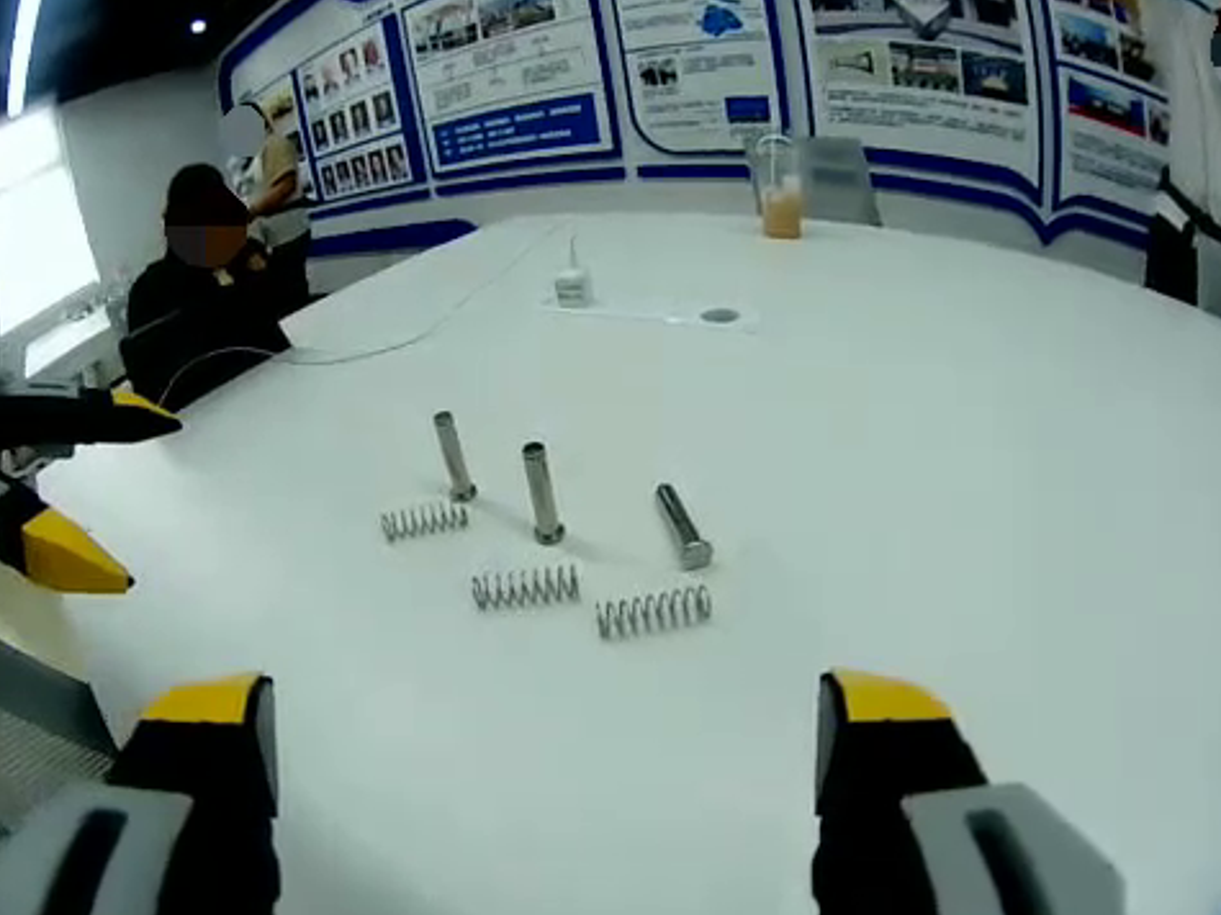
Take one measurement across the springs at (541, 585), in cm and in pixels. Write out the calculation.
Real span ≈ 5.2 cm
Endpoints: (474, 593), (579, 582)
Apparent span = √((579 − 474)² + (593 − 582)²) = 106 px
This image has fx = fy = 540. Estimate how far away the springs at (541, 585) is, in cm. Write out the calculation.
Depth = focal length × real span ÷ apparent span = 540 × 5.2 ÷ 106 = 26.5 cm
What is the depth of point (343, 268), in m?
3.744
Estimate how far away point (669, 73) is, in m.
1.846
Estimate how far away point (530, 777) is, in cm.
17.4
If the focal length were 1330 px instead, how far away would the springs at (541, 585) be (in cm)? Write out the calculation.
Depth = focal length × real span ÷ apparent span = 1330 × 5.2 ÷ 106 = 65.2 cm
